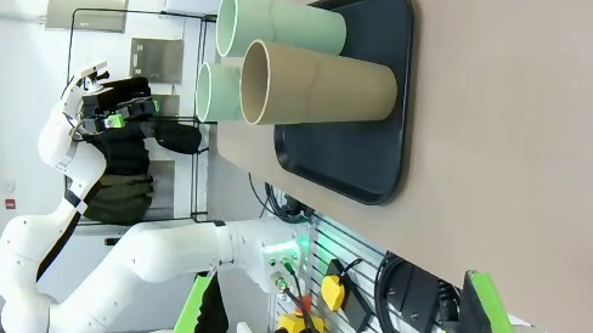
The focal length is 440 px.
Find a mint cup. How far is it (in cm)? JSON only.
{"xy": [249, 16], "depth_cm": 49.2}
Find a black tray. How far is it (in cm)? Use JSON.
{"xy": [355, 159], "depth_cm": 56.3}
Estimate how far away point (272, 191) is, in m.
1.054
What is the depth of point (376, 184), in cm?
52.5
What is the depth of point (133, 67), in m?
3.914
